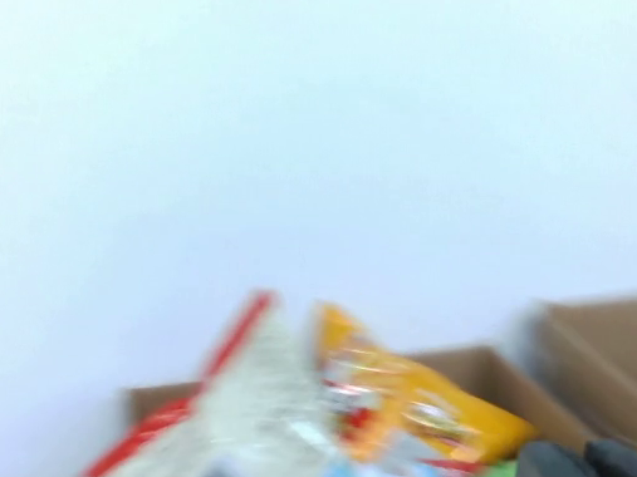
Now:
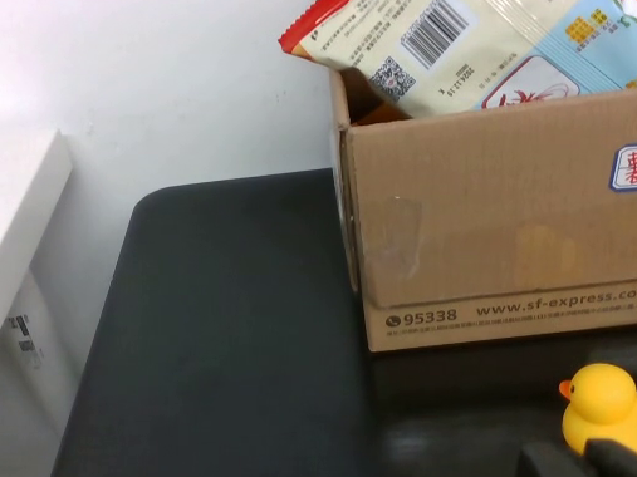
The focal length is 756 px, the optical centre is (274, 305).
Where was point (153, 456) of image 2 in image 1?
out of view
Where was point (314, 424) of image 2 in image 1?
out of view
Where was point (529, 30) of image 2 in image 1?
out of view
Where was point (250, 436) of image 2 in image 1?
out of view
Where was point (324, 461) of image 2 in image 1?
out of view
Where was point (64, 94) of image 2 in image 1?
out of view
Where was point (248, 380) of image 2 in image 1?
out of view
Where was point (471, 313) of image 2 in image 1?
out of view
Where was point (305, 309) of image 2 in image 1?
out of view
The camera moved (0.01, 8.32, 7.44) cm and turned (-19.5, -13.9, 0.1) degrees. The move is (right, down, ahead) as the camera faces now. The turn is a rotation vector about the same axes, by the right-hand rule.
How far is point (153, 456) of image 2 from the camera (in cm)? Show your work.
In image 1: out of view, so can't triangulate
Depth by eye: about 41.1 cm
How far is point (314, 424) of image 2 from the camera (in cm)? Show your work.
In image 1: out of view, so can't triangulate
Depth by eye: about 41.1 cm
